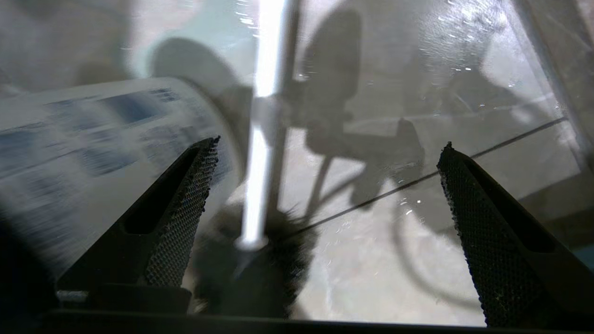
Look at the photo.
Input: Need depth of point (347, 90) from the camera. Give it in cm. Answer in a sentence.
Output: Point (347, 90) sits about 17.6 centimetres away.
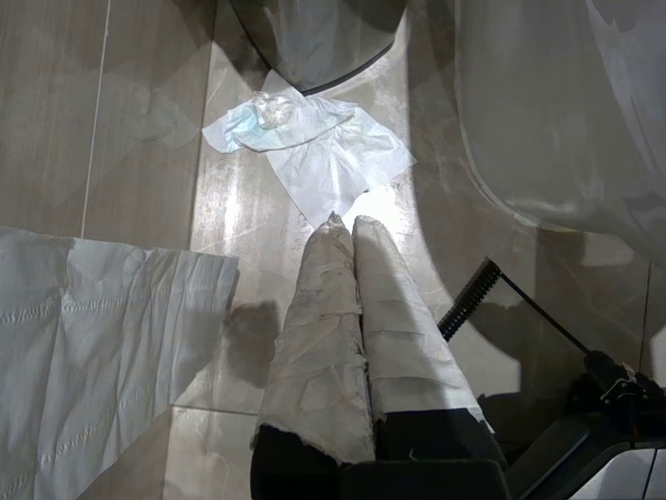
Input: Need depth of point (257, 133) from the camera. Give it in cm. Answer in a sentence.
Output: Point (257, 133) sits about 62.0 centimetres away.
